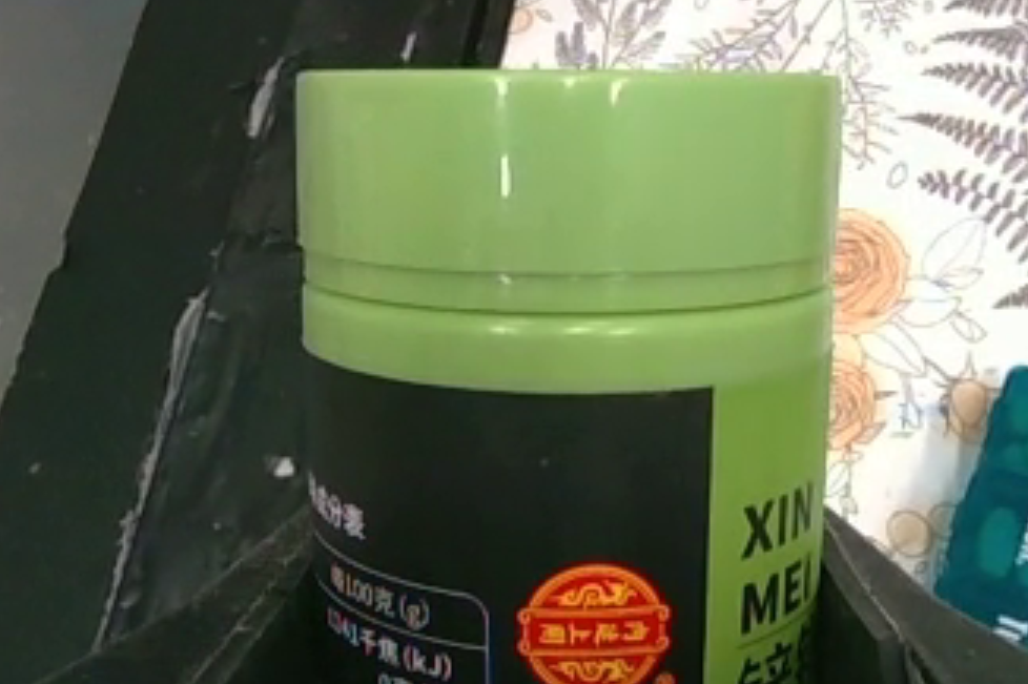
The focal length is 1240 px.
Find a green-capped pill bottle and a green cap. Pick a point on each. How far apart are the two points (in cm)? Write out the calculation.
Green-capped pill bottle: at (566, 272), depth ≈ 9.1 cm
Green cap: at (452, 187), depth ≈ 9.1 cm
Gap across the image ≈ 1.0 cm
Depth gap = 9.1 - 9.1 = 0.0 cm
Distance = sqrt(gap across the image^2 + depth gap^2) = sqrt(1.0^2 + 0.0^2) = 1.0 cm
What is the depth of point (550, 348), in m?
0.09
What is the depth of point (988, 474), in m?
0.30
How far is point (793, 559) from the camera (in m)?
0.11
